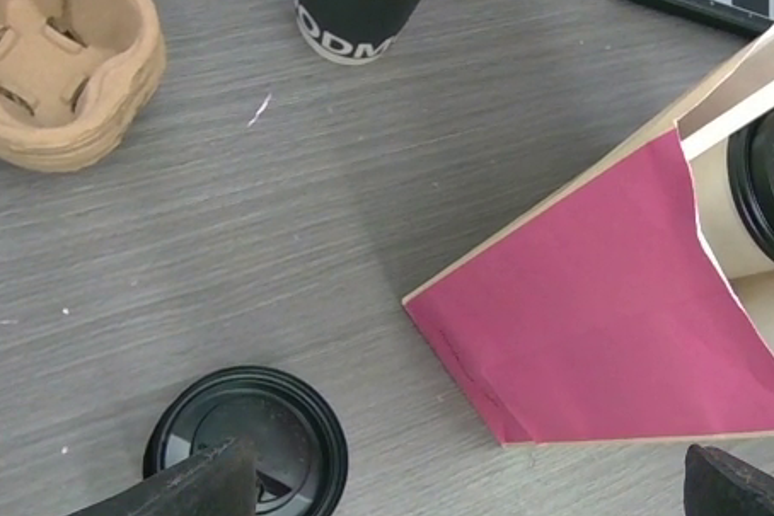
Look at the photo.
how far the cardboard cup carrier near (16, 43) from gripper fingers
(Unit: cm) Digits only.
36.5
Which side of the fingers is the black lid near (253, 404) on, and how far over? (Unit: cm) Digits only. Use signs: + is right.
-11.1
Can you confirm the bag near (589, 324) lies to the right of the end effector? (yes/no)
Yes.
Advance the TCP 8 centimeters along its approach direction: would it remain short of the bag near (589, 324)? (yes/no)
Yes.
